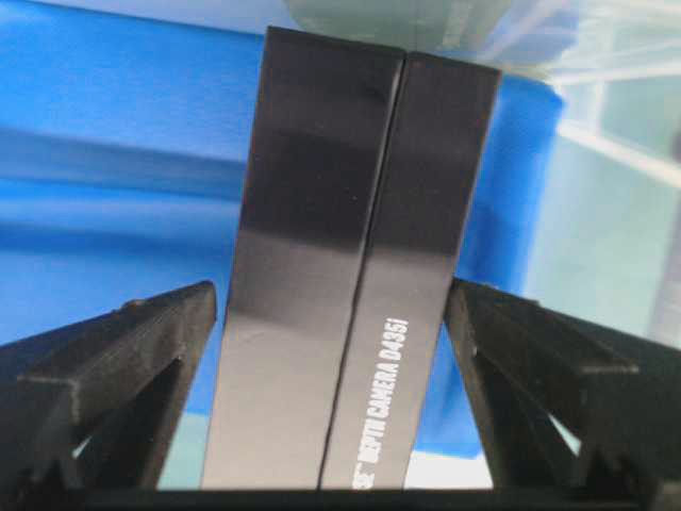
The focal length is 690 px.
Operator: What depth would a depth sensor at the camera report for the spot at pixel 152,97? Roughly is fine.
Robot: 24 centimetres
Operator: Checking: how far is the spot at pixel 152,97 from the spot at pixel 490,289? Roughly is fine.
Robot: 15 centimetres
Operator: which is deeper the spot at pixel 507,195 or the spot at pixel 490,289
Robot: the spot at pixel 507,195
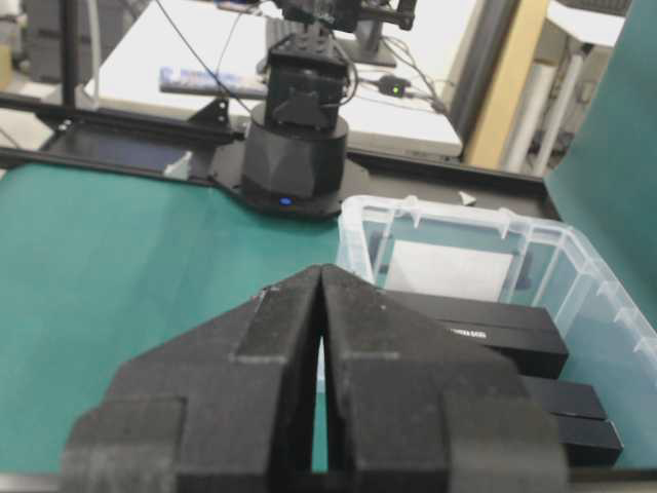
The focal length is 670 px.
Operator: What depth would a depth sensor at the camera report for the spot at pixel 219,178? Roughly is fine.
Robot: 74 centimetres
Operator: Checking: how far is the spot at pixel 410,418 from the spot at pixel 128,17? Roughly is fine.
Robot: 242 centimetres
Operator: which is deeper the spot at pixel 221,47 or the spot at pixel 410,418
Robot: the spot at pixel 221,47
